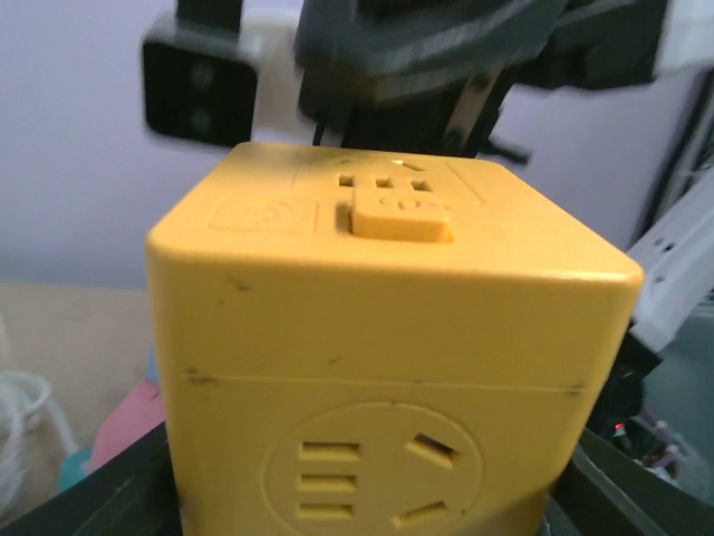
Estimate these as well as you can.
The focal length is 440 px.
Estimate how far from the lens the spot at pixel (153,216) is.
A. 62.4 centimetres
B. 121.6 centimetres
A

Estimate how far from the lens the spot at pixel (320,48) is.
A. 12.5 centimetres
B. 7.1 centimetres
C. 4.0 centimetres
B

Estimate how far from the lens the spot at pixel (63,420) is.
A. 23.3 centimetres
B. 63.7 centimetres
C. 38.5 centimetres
C

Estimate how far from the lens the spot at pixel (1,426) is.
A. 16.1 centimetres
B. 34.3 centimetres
B

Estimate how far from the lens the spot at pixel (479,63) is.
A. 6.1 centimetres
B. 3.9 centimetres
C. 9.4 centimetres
C

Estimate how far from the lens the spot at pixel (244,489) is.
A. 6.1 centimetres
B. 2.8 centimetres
A

